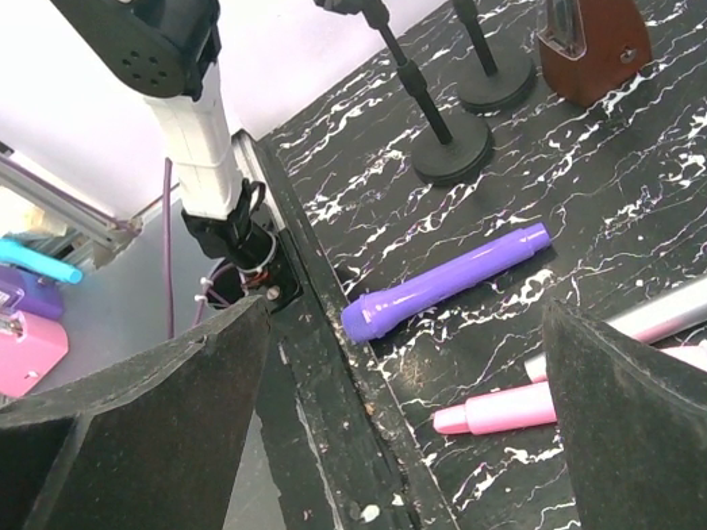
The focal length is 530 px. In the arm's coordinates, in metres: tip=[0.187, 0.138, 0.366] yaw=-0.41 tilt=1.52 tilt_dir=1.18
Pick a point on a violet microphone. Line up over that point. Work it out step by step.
Violet microphone: pixel (373, 315)
Going straight down, the gripper lands at: (599, 514)
Gap right in the image ≈ -0.180 m
Gap up in the image ≈ 0.192 m
Image right, in the arm's axes = (cos(yaw), sin(yaw)) = (cos(-0.41), sin(-0.41)) = (0.917, -0.399)
Image up, in the arm's axes = (-sin(yaw), cos(yaw)) = (0.399, 0.917)
Move = gap right · image right + gap up · image up = -0.180 · (0.917, -0.399) + 0.192 · (0.399, 0.917) = (-0.088, 0.248) m
Target = tip + move = (0.187, 0.138) + (-0.088, 0.248) = (0.099, 0.386) m
Distance to move = √((-0.088)² + 0.248²) = 0.263 m
Lined up before moving (within 0.02 m)? 0.263 ≥ 0.02, so no
